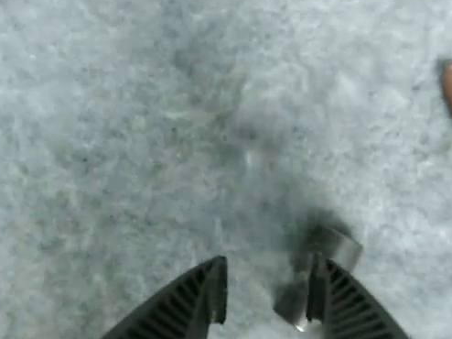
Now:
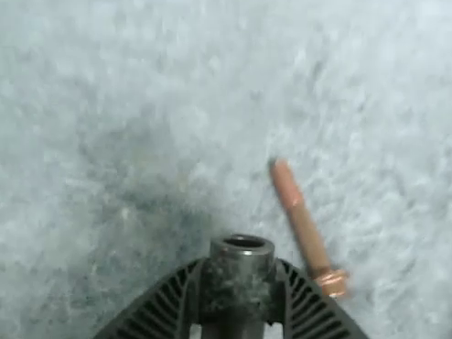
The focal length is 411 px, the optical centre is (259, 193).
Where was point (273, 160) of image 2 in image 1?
[444, 61]
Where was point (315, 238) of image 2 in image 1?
out of view
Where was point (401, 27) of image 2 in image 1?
out of view
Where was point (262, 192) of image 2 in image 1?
[428, 111]
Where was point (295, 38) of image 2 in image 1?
out of view
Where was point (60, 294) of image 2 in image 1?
[184, 258]
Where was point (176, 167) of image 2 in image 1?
[302, 80]
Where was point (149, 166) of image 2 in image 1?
[265, 81]
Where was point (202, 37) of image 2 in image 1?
out of view
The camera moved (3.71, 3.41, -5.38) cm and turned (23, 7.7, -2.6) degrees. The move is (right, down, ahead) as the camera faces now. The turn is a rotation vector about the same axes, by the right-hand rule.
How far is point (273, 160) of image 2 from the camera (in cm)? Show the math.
In image 1: (444, 61)
Lens distortion: small
Corrected for the turn = (444, 61) rotated by (-23, -7.7, 2.6) degrees = (376, 239)
Parallax in x = 376 - 273 = 103 px
Pixels from centre = 376 - 259 = 117 px
Depth = (focal length * move right - pixels from centre * move ahead) / parallax = (411 * 3.71 - 117 * (-5.38)) / 103 = (1524.81 - (-629.46)) / 103 = 2154.27 / 103 = 20.9 cm
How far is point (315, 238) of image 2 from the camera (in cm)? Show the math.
In image 1: out of view, so can't triangulate
Estimated depth ≈ 18.5 cm
